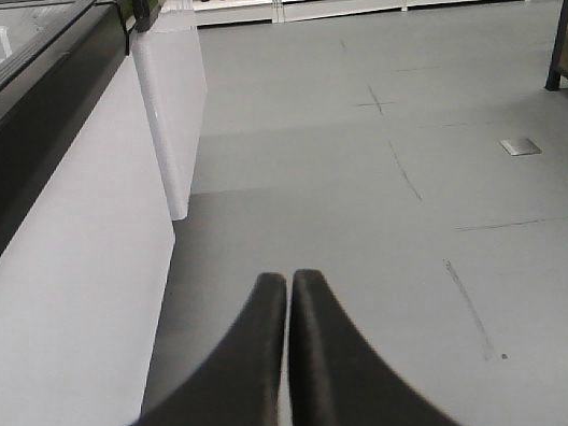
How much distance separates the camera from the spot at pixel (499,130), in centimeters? Approximately 214.4 cm.
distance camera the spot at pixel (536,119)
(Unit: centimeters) Approximately 220.2 cm.
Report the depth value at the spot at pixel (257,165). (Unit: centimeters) Approximately 206.5 cm.
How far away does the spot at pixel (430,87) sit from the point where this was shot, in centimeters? Approximately 256.9 cm.
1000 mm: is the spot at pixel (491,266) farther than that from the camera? Yes.
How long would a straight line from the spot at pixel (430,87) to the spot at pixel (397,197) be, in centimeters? Approximately 99.9 cm.
